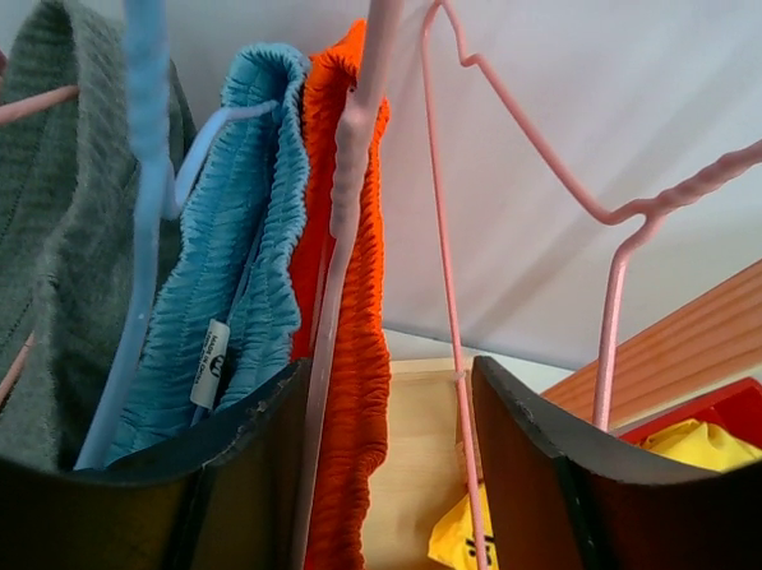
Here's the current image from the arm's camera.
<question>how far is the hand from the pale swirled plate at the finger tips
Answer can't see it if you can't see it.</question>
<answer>can't see it</answer>
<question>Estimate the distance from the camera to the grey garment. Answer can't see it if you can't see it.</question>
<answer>Around 0.208 metres.</answer>
